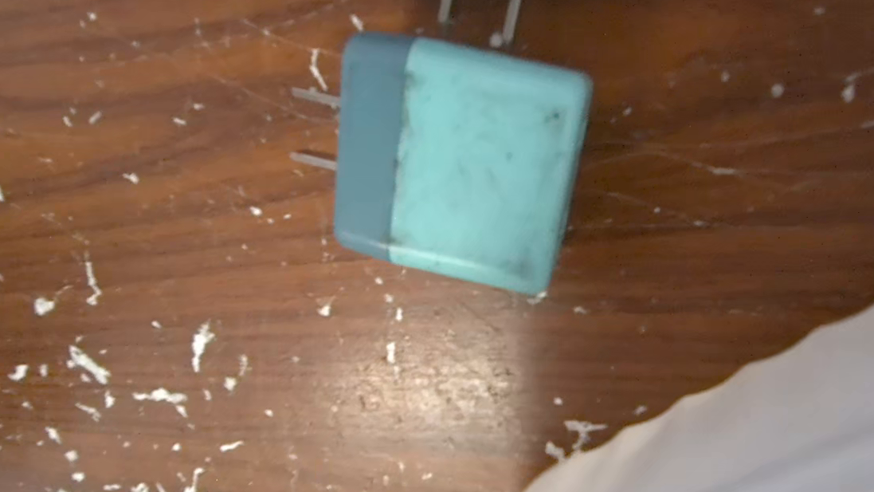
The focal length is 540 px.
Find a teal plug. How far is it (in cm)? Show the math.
Location: (459, 123)
Opposite edges: (339, 134), (572, 186)
Span in the image = √((572 - 339)² + (186 - 134)²) = 239 px
Physical span ≈ 4.6 cm
Distance = focal length × physical span / span in the image = 540 × 4.6 / 239 = 10.4 cm
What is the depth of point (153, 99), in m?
0.146
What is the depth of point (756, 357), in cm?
12.3
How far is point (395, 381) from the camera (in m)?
0.153
